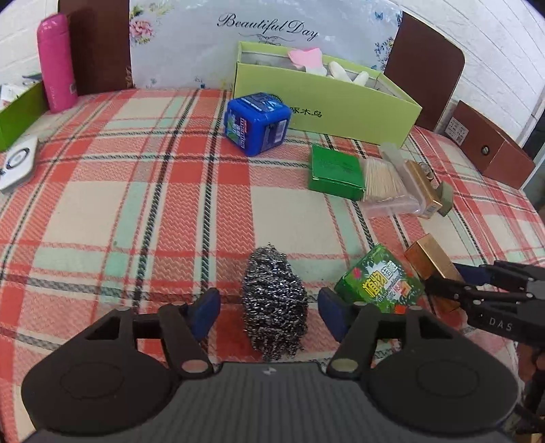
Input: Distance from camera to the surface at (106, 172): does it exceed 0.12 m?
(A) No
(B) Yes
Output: (B)
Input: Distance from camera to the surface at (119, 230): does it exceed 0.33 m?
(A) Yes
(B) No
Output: (B)
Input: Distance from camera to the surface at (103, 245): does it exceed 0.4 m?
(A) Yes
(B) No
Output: (B)
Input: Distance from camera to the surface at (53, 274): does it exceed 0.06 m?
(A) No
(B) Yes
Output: (B)
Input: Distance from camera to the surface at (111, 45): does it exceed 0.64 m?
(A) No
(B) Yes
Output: (A)
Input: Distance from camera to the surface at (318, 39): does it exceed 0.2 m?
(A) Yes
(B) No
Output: (A)
